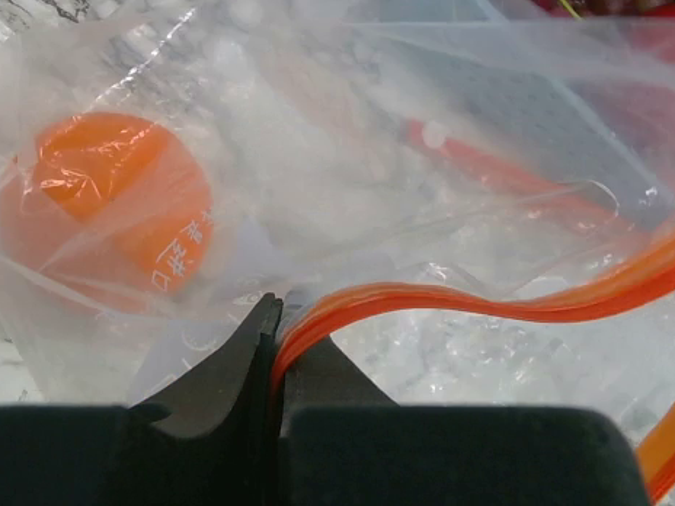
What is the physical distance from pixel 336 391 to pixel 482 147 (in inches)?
11.78

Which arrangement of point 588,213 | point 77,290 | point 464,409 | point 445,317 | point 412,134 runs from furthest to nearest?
point 588,213 → point 445,317 → point 412,134 → point 77,290 → point 464,409

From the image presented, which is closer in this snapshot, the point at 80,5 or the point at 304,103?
the point at 80,5

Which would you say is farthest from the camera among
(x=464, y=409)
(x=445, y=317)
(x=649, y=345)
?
(x=649, y=345)

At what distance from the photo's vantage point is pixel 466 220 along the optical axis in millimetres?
360

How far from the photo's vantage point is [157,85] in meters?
0.255

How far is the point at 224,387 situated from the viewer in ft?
0.277

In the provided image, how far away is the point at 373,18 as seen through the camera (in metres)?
0.303

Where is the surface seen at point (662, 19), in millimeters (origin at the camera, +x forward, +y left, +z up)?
(323, -183, 132)

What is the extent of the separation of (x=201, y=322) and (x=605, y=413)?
352mm

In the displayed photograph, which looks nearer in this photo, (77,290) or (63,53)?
(63,53)

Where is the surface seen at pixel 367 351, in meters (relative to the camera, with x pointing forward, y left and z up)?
(0.342, -0.017, -0.058)

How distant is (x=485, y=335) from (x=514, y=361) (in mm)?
38

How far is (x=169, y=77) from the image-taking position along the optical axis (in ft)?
0.843

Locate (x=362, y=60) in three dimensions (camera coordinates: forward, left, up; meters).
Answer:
(0.304, -0.014, 0.104)

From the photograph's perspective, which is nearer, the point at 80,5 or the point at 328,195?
the point at 80,5

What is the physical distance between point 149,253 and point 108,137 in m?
0.056

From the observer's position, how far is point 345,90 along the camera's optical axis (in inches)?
11.91

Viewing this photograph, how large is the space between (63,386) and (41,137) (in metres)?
0.114

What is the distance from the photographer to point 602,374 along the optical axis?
459 mm

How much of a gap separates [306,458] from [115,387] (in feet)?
0.883

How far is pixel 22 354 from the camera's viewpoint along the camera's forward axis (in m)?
0.249

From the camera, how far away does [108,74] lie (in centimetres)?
24.4
